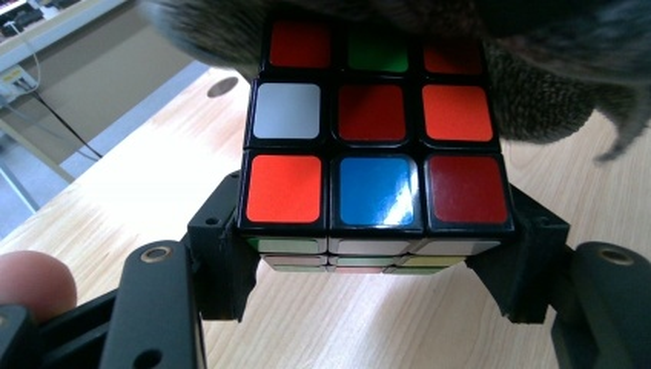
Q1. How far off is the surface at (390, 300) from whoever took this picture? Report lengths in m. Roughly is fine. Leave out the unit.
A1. 0.19

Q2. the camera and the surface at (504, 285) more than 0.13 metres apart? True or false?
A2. False

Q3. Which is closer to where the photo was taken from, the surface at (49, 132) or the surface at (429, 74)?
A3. surface at (429, 74)

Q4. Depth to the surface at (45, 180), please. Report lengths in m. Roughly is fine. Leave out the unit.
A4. 1.71

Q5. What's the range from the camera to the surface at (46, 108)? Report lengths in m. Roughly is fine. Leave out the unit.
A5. 1.23

